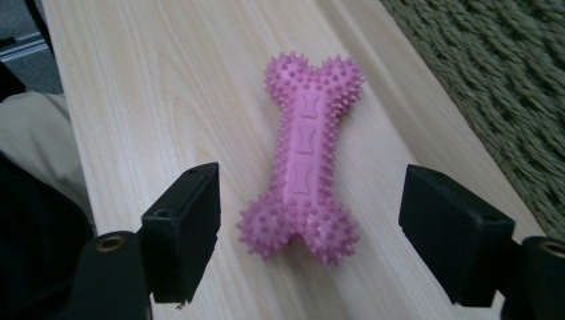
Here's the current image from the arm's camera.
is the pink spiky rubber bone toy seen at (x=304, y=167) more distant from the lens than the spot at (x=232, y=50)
no
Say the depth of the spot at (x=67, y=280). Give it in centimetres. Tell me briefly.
Looking through the camera, the spot at (x=67, y=280) is about 23 centimetres away.
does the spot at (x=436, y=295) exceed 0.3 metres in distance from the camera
no
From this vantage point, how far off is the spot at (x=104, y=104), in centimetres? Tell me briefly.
The spot at (x=104, y=104) appears at a camera distance of 19 centimetres.
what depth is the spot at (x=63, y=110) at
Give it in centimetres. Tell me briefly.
The distance from the camera to the spot at (x=63, y=110) is 27 centimetres.
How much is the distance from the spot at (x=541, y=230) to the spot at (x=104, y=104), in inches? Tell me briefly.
Straight-line distance, the spot at (x=541, y=230) to the spot at (x=104, y=104): 11 inches.
